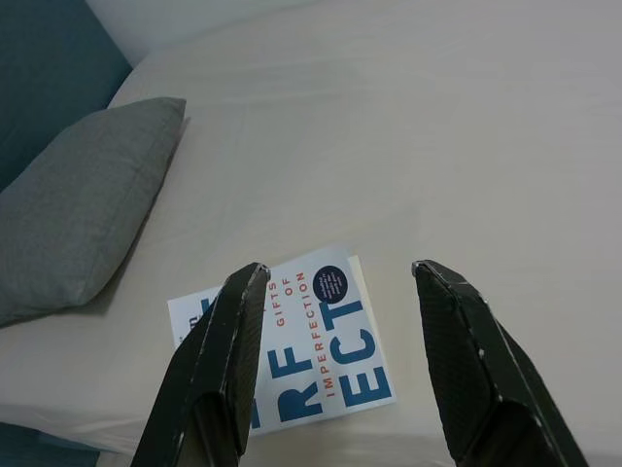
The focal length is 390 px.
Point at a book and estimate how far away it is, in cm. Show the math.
Location: (291, 337)
Edge pixels: (283, 264), (324, 418)
Size in pixels = √((324 - 283)² + (418 - 264)²) = 159 px
Physical size ≈ 14.4 cm
Depth = focal length × physical size / size in pixels = 390 × 14.4 / 159 = 35.3 cm
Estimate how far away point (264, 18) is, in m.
0.85
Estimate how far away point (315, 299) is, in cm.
36.7
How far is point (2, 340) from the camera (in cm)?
53.2
